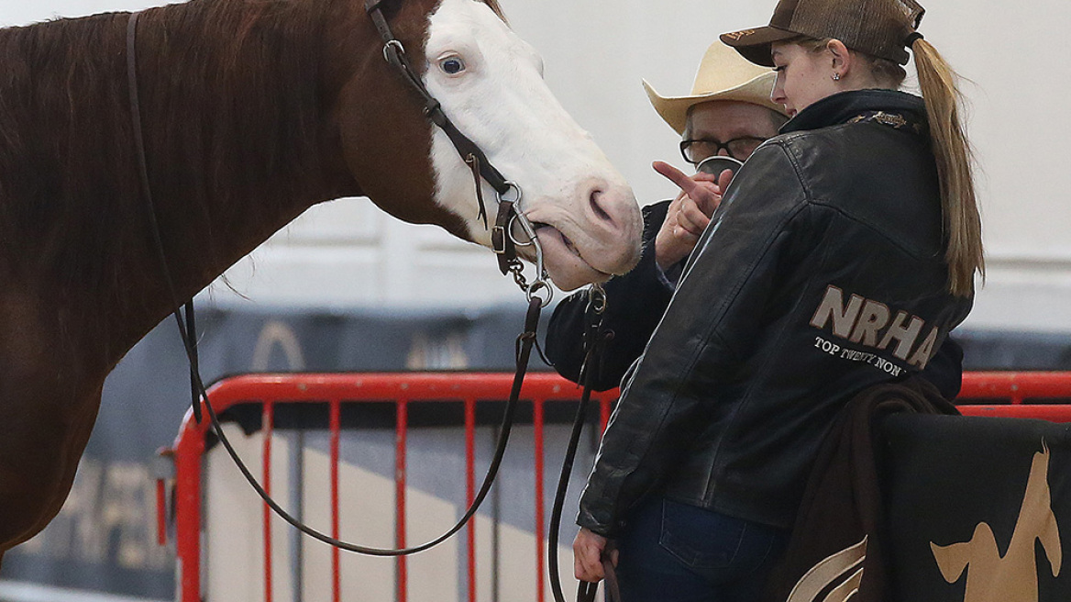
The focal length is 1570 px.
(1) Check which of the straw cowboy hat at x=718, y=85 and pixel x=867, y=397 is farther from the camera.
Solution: the straw cowboy hat at x=718, y=85
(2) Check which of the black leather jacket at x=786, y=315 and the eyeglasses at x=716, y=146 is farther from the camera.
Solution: the eyeglasses
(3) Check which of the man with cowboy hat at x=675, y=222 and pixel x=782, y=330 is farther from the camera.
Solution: the man with cowboy hat at x=675, y=222
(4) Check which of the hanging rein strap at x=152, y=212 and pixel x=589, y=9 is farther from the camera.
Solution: pixel x=589, y=9
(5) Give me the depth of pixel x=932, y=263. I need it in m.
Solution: 2.053 meters
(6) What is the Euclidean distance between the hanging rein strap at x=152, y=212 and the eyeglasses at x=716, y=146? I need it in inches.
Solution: 38.1 inches
